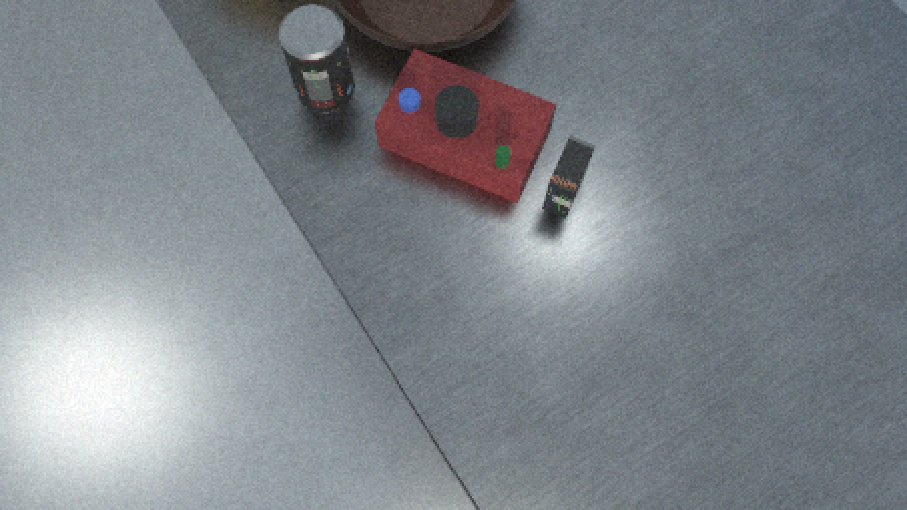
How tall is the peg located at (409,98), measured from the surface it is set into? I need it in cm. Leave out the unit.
1.3
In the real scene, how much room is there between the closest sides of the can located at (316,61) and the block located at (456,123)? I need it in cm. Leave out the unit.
5.2
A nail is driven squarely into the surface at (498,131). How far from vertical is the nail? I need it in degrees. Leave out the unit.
1
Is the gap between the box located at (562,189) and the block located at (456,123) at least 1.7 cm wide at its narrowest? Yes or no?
Yes.
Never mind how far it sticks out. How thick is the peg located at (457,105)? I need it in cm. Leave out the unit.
4.5
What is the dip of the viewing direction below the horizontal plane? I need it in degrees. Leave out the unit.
71
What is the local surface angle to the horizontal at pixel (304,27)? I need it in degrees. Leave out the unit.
0
